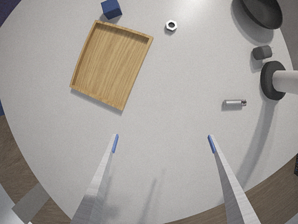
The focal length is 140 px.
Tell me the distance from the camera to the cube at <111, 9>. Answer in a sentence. Measured from the camera, the cube at <111, 9> is 197 millimetres away.
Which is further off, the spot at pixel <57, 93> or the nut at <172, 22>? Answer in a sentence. As for the spot at pixel <57, 93> and the nut at <172, 22>, the farther away is the spot at pixel <57, 93>.
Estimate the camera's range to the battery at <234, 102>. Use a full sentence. The distance from the camera to the battery at <234, 102> comes out to 234 millimetres.
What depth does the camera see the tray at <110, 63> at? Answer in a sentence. Relative to the camera, the tray at <110, 63> sits at a depth of 245 millimetres.
